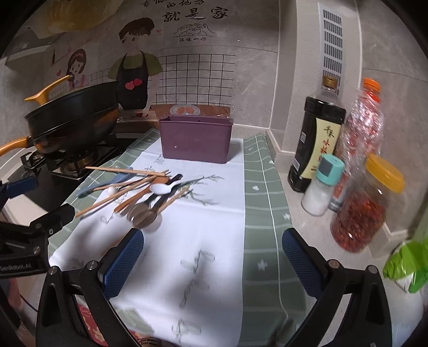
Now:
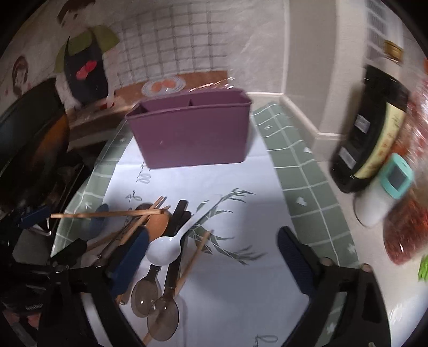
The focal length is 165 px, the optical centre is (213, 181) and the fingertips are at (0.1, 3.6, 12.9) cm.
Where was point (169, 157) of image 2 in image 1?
[178, 153]
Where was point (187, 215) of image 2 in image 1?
[180, 179]
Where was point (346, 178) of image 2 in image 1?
[295, 178]
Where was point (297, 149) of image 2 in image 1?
[264, 162]
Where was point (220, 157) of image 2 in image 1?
[209, 158]
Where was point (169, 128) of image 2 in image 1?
[182, 132]
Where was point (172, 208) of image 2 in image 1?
[172, 176]
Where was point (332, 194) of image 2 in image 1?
[281, 187]
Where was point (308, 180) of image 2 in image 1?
[265, 178]
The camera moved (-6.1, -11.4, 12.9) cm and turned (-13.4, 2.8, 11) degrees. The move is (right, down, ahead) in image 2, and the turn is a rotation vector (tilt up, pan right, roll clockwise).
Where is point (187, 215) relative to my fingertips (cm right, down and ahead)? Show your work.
Same point in image 1: (180, 179)
Lens distortion: small
Without the rotation = (180, 179) rotated by (13.4, -2.8, -11) degrees = (167, 147)
Disparity in y = 147 − 215 = -68 px
Pixels from centre = 147 − 181 = -34 px
Depth = (focal length × move down − pixels from centre × move ahead) ÷ disparity = (165 × (-11.4) − (-34) × 12.9) ÷ (-68) = (-1881 − (-438.6)) ÷ (-68) = -1442.4 ÷ (-68) = 21.2 cm
Right of the camera = (x − centre x) × depth ÷ focal length = (187 − 213) × 21.2 ÷ 165 = -3.3 cm
Down from the camera = (y − centre y) × depth ÷ focal length = (215 − 181) × 21.2 ÷ 165 = 4.4 cm
From the fingertips = (right, down, depth) − fingertips = (-3.3, 4.4, 21.2) − (0.1, 3.6, 12.9) = (-3.4, 0.8, 8.3) cm
Between the fingers? no
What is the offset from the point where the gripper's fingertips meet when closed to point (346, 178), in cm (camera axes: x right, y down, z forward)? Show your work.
Same point in image 1: (295, 178)
Lens distortion: too large to triangulate
Depth ≈ 20.5 cm
Right of the camera ≈ 21.8 cm
Down from the camera ≈ -0.5 cm
From the fingertips = (right, down, depth) − fingertips = (21.8, -0.5, 20.5) − (0.1, 3.6, 12.9) = (21.7, -4.1, 7.6) cm
Between the fingers? no
